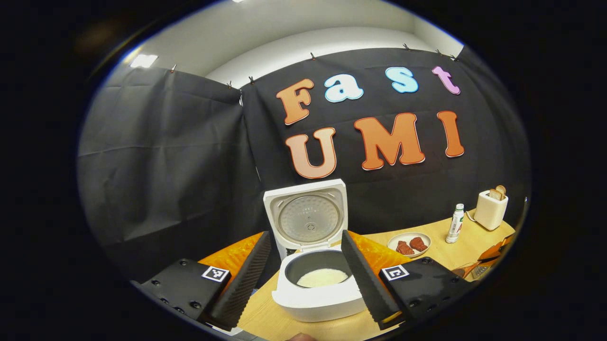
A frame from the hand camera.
(1) Which is farther from the spot the photo was taken from, point (303, 134) or point (257, 240)?
Solution: point (303, 134)
(2) Which sits further from the lens, point (327, 79) or point (324, 204)?
Solution: point (327, 79)
(3) Point (404, 187) closer than point (213, 119)?
Solution: yes
(4) What is the depth value of point (189, 226), in centimetres? Just the number.
Solution: 51.6
(5) How far is point (189, 226) from point (404, 187), in centimetres? Just the number.
Solution: 108.0
